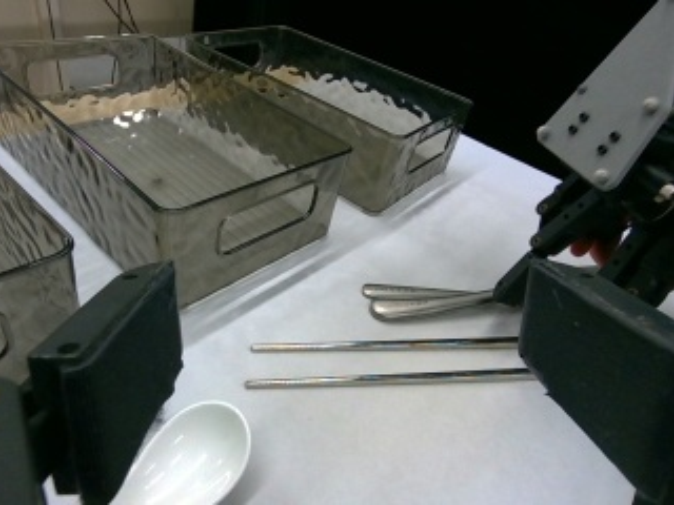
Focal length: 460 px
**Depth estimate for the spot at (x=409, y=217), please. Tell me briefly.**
Somewhere near 0.412 m.

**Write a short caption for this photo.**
Robot grippers over a table of utensils and bins

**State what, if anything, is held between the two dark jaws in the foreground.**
Nothing appears to be held

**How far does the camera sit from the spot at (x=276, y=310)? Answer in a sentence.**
I'd say 0.292 m.

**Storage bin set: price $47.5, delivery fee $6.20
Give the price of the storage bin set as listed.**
$47.5

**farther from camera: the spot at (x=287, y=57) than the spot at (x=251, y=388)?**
Yes

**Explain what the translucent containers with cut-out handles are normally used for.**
They are normally used for storing and organizing household items.

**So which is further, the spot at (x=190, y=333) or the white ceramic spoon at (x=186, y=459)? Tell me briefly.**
the spot at (x=190, y=333)

